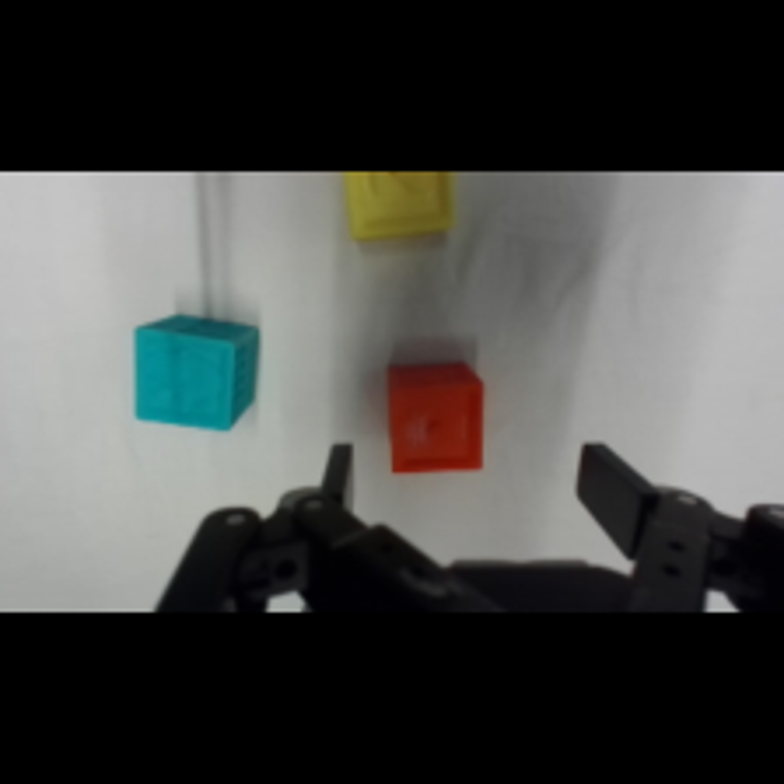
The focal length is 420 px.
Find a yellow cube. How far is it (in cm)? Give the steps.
Pixel: (397, 204)
Edge pixels: (348, 206), (453, 206)
Size in pixels = 453 - 348 = 105 px
True size ≈ 5.4 cm
Distance = focal length × true size / size in pixels = 420 × 5.4 / 105 = 21.6 cm
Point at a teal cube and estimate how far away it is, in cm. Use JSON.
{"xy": [194, 372], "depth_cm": 24.3}
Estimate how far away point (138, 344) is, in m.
0.24
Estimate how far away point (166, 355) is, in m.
0.24
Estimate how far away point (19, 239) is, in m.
0.27
